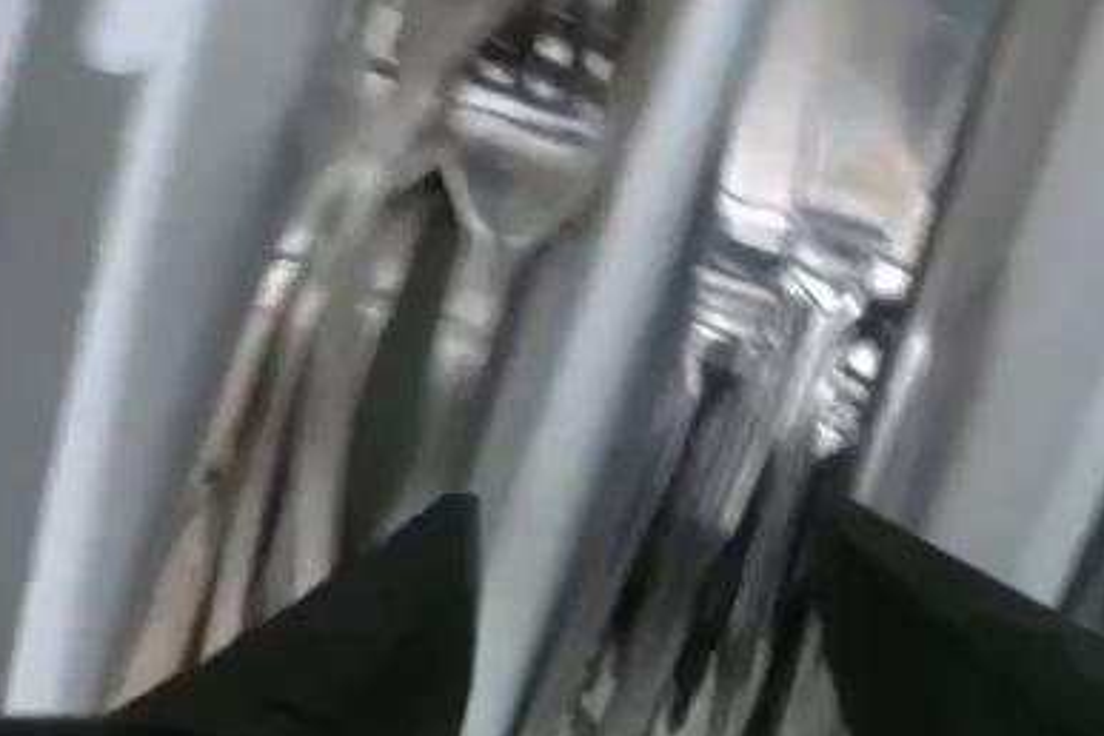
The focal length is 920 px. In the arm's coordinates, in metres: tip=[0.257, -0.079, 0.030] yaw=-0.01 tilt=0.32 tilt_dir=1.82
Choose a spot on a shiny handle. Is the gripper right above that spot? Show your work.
Shiny handle: pixel (726, 457)
Spot straight below the gripper: (650, 492)
Gap right in the picture: about 0.010 m
Gap up in the picture: about 0.005 m
Picture right, in the arm's axes = (cos(yaw), sin(yaw)) = (cos(-0.01), sin(-0.01)) = (1.000, -0.010)
Picture up, in the arm's axes = (-sin(yaw), cos(yaw)) = (0.010, 1.000)
Move = gap right * picture right + gap up * picture up = 0.010 * (1.000, -0.010) + 0.005 * (0.010, 1.000) = (0.010, 0.005) m
New position = tip + move = (0.257, -0.079) + (0.010, 0.005) = (0.267, -0.074) m
Distance to move = sqrt(0.010^2 + 0.005^2) = 0.011 m
Lined up (within 0.02 m)? 0.011 < 0.02, so yes
